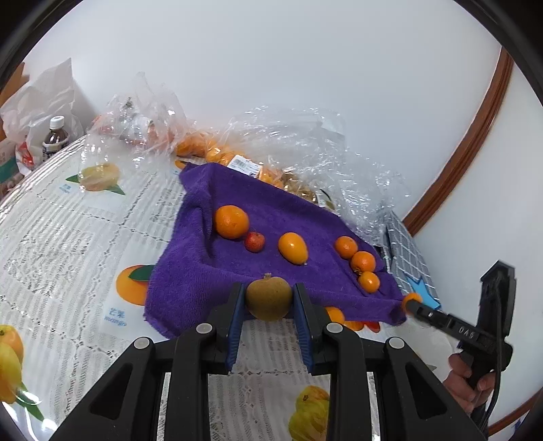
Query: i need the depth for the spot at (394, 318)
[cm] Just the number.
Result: 27.0
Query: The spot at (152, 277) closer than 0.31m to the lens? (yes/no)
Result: yes
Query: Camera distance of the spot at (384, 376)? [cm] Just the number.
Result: 5.8
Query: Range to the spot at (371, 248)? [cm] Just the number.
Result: 37.9
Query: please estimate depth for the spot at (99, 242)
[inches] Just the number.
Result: 5.6
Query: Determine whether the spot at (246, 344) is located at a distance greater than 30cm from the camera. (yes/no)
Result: no
